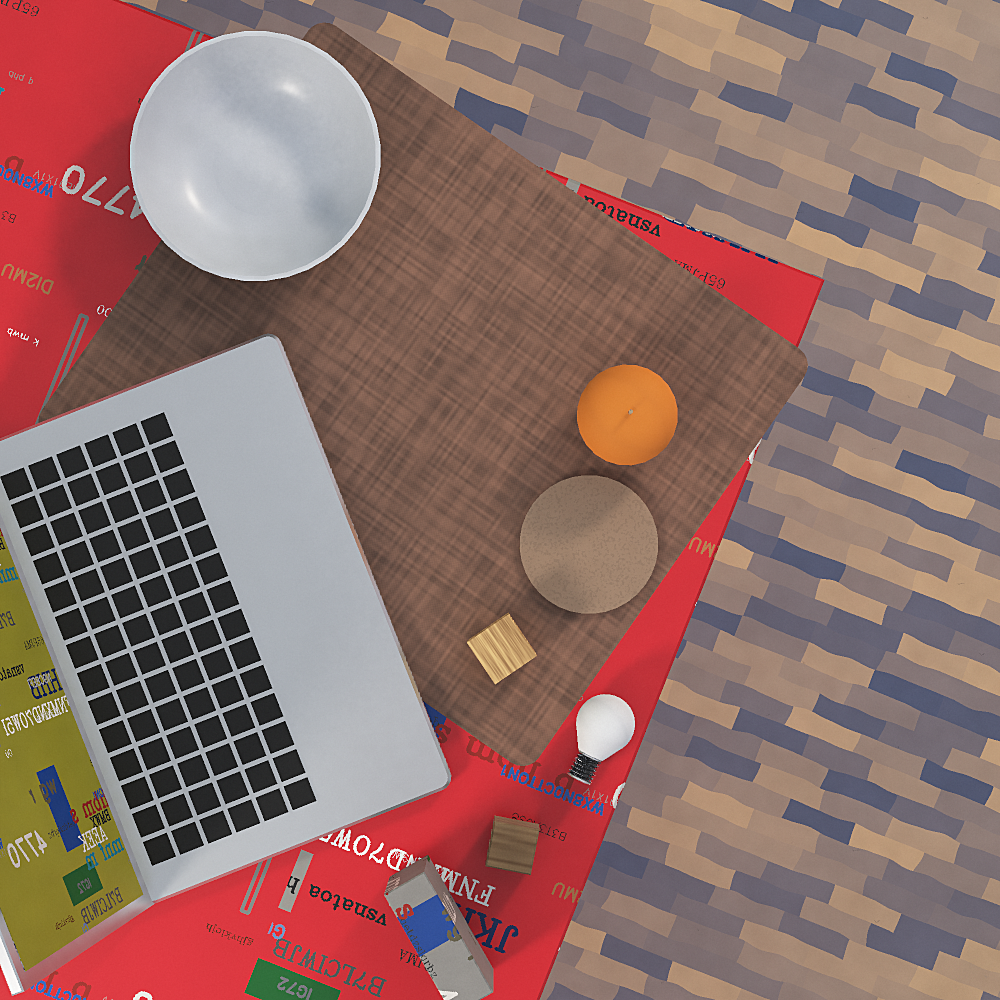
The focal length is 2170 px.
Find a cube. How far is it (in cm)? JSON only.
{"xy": [501, 648], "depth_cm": 134.7}
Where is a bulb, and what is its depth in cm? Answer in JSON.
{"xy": [600, 733], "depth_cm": 134.2}
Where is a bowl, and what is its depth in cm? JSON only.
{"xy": [255, 156], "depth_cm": 137.9}
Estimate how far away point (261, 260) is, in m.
1.362
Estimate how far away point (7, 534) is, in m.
1.366
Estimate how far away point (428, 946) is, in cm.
130.5
